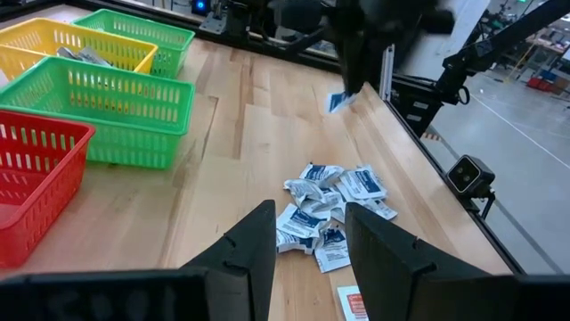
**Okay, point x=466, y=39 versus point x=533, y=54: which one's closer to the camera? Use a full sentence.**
Of the two, point x=466, y=39 and point x=533, y=54, the one nearest the camera is point x=466, y=39.

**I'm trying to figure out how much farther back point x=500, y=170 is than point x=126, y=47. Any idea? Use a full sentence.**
In this image, point x=500, y=170 is behind point x=126, y=47 by roughly 2.0 meters.

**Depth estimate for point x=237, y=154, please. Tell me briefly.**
Along the camera's viewing axis, point x=237, y=154 is 0.4 meters out.

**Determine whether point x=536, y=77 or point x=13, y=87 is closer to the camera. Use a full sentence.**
When point x=536, y=77 and point x=13, y=87 are compared by distance to the camera, the closer is point x=13, y=87.

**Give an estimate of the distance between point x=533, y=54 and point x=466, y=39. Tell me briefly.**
The distance of point x=533, y=54 from point x=466, y=39 is about 1.4 meters.

